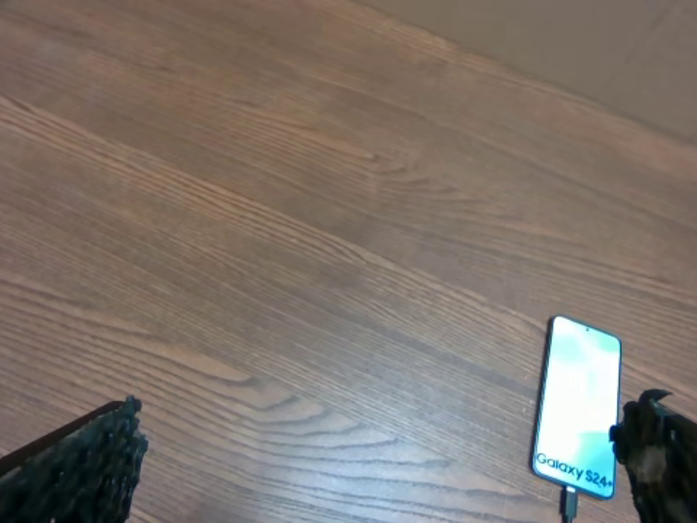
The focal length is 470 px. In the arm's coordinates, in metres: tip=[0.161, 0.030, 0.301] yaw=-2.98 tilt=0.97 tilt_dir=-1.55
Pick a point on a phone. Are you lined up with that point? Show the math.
Phone: at (580, 387)
Spot straight below the gripper: (279, 493)
Offset right in the picture ≈ 0.273 m
Offset up in the picture ≈ 0.096 m
Picture right, in the arm's axes = (cos(yaw), sin(yaw)) = (cos(-2.98), sin(-2.98)) = (-0.987, -0.161)
Picture up, in the arm's axes = (-sin(yaw), cos(yaw)) = (0.161, -0.987)
Move = offset right × picture right + offset up × picture up = 0.273 × (-0.987, -0.161) + 0.096 × (0.161, -0.987) = (-0.254, -0.139) m
Target = tip + move = (0.161, 0.030) + (-0.254, -0.139) = (-0.093, -0.109) m
Distance to move = √((-0.254)² + (-0.139)²) = 0.290 m
Lined up (within 0.02 m)? 0.290 ≥ 0.02, so no
